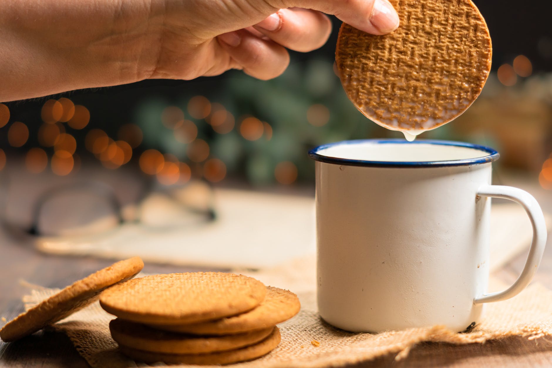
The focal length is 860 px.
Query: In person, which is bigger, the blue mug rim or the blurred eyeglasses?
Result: the blurred eyeglasses
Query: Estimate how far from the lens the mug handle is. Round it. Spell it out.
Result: thirty-eight centimetres
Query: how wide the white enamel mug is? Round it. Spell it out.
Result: ten centimetres
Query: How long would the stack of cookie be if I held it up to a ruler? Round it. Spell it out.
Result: eight centimetres
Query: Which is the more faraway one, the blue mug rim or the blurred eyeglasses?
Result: the blurred eyeglasses
